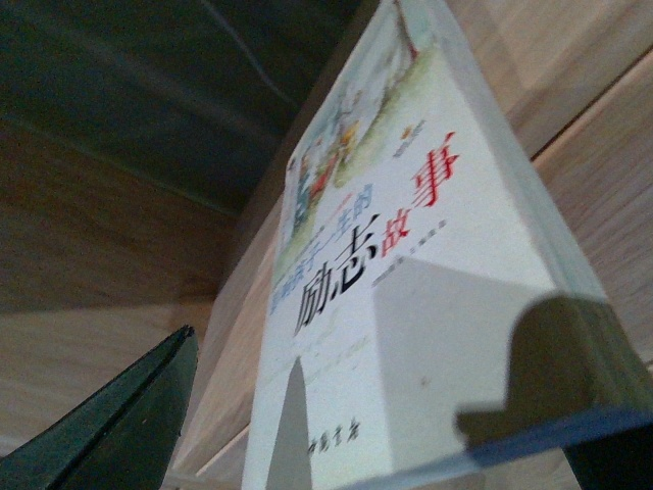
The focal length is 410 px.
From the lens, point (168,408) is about 84 millimetres away.
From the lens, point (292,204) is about 226 millimetres away.
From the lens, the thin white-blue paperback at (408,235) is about 106 millimetres away.
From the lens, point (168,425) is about 85 millimetres away.
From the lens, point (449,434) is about 72 millimetres away.
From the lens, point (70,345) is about 319 millimetres away.
